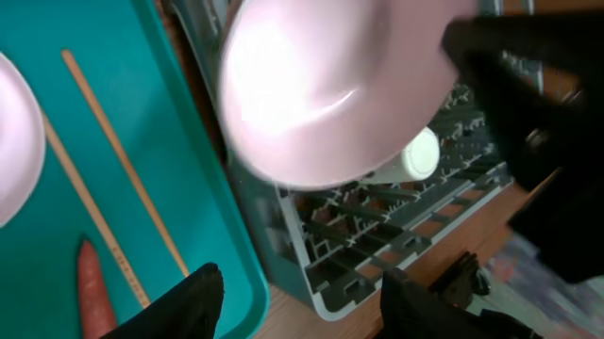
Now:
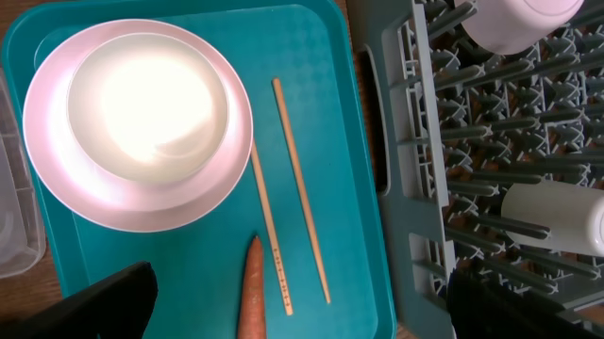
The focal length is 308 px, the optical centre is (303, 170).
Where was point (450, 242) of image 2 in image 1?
[286, 198]
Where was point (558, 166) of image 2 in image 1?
hidden
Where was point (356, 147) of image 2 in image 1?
[188, 119]
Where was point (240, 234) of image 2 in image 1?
[61, 243]
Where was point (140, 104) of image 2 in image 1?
out of view
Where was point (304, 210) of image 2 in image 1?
[141, 198]
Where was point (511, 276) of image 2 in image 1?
[363, 215]
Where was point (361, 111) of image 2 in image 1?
[185, 79]
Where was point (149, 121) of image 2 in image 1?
out of view
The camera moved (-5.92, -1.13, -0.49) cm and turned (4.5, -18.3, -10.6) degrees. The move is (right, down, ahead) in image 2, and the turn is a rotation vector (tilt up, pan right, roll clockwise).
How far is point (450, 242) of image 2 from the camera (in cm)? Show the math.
Match in image 1: (286, 198)
Lens distortion: small
Without the rotation = (286, 198) rotated by (-4.5, 18.3, 10.6) degrees = (379, 230)
Parallax in x = 379 - 450 = -71 px
Pixels from centre = 379 - 303 = 76 px
Depth = (focal length * move right - pixels from centre * move ahead) / parallax = (308 * (-5.92) - 76 * (-0.49)) / (-71) = (-1823.36 - (-37.24)) / (-71) = -1786.12 / (-71) = 25.2 cm
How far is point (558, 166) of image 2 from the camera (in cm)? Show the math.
Match in image 1: hidden, so can't triangulate
Depth by eye ~ 34.5 cm
